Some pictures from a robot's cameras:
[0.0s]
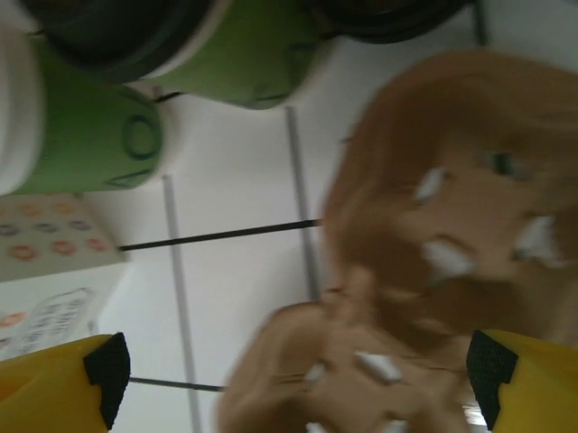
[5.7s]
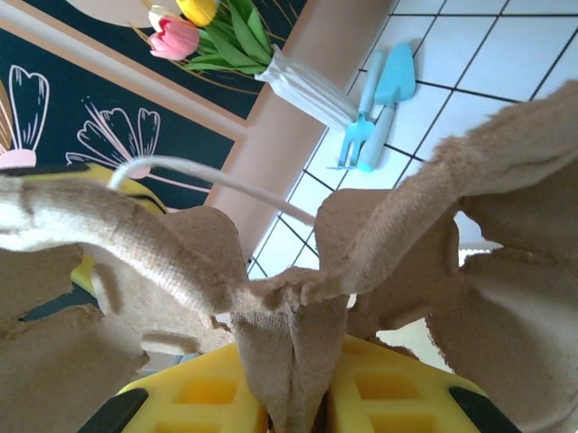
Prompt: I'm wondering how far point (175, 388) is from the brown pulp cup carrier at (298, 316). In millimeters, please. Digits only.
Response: 28

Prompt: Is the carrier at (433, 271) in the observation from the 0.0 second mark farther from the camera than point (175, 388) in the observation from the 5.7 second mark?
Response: yes

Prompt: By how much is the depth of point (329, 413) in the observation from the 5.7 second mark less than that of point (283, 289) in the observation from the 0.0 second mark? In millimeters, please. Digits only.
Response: 146

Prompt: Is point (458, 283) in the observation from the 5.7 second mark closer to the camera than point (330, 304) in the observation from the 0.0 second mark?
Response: yes

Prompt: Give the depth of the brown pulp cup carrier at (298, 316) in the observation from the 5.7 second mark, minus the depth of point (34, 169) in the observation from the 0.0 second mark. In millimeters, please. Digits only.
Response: -105

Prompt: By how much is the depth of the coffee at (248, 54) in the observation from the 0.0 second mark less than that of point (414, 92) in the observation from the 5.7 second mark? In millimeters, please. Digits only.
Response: 376

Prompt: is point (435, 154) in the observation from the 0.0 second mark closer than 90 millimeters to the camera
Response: no

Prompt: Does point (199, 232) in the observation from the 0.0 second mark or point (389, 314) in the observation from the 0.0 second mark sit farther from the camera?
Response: point (199, 232) in the observation from the 0.0 second mark

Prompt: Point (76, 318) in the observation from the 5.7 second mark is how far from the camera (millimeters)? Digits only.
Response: 105

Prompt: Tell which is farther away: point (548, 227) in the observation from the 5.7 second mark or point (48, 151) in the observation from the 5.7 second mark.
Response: point (48, 151) in the observation from the 5.7 second mark

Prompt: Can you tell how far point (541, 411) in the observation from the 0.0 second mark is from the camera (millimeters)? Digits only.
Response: 67

